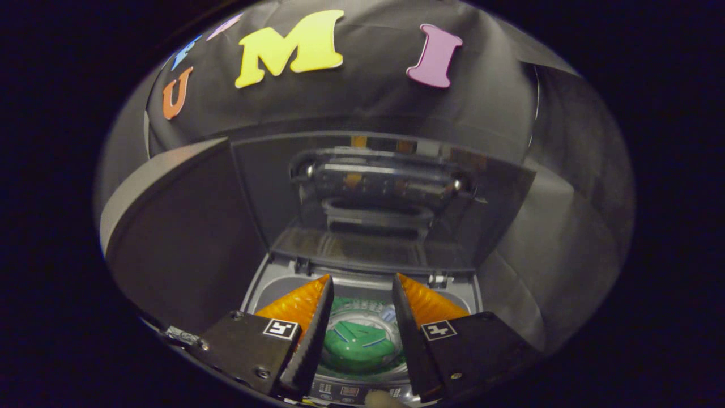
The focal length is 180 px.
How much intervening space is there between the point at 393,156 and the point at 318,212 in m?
0.123

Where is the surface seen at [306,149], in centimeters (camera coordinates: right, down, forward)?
(-6.1, -6.6, 16.8)

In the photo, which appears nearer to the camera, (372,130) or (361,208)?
(361,208)

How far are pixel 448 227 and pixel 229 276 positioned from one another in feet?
1.126

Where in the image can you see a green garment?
[360, 343]

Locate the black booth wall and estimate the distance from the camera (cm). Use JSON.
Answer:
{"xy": [362, 102], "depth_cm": 45.0}

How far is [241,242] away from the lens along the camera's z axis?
0.823 ft

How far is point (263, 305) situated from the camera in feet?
0.734

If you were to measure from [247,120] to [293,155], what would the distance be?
0.508 m

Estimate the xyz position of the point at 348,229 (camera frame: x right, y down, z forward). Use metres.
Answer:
(-0.025, 0.035, 0.239)

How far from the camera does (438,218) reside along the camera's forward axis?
207 millimetres

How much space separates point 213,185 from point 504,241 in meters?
0.799

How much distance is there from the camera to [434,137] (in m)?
0.534

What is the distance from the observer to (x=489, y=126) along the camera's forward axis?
42.6 cm

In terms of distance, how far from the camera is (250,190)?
8.33 inches

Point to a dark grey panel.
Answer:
[181, 237]

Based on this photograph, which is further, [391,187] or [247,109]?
[247,109]

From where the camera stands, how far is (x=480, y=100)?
390 millimetres

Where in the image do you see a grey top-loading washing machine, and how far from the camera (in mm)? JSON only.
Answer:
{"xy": [267, 289], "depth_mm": 239}

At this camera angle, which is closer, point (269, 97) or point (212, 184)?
point (212, 184)

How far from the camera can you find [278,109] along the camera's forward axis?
0.436 metres
